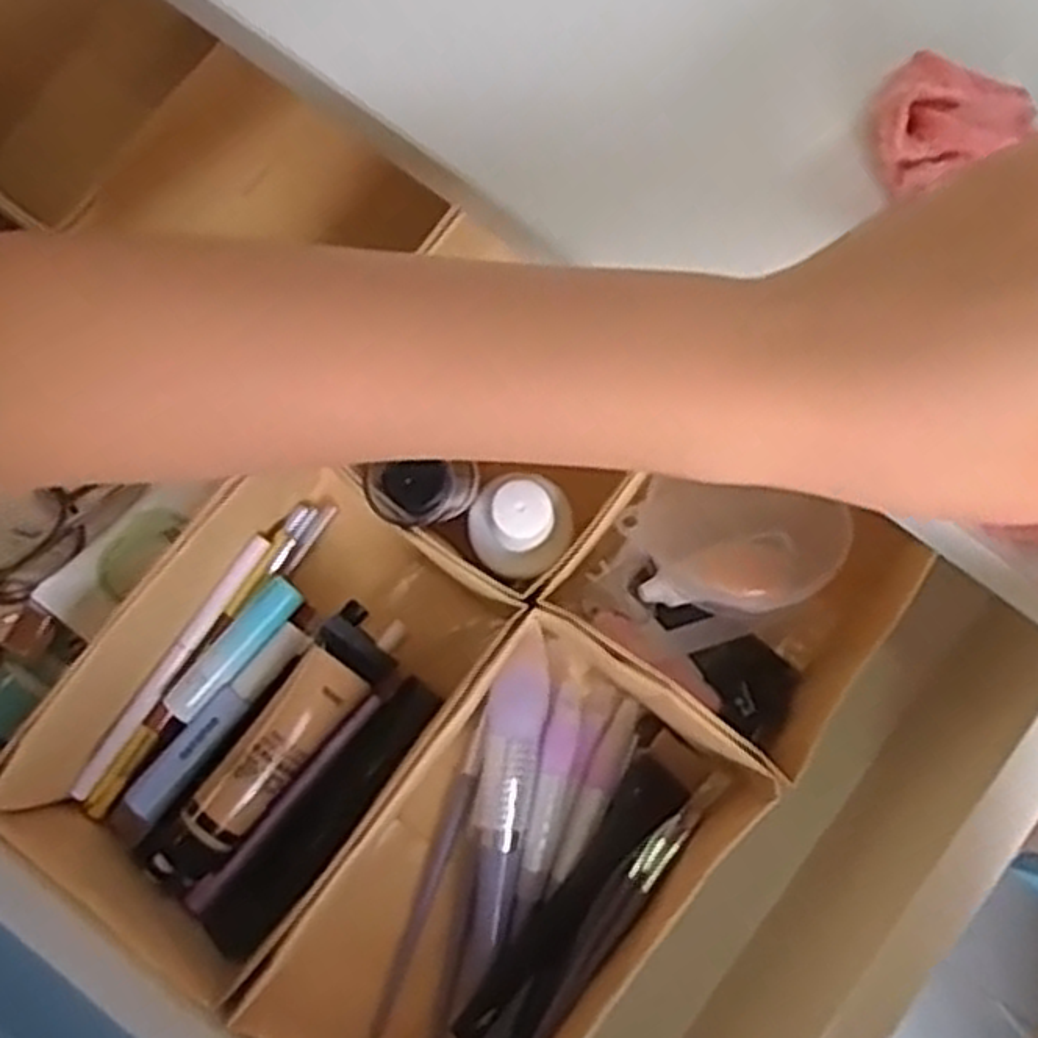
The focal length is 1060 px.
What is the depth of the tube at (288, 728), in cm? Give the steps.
Opposite edges: (396, 622), (165, 882)
True span ≈ 13.7 cm
Span in the image = √((396 − 165)² + (882 − 622)²) = 348 px
Distance from the camera = focal length × true span ÷ span in the image = 1060 × 13.7 ÷ 348 = 41.7 cm
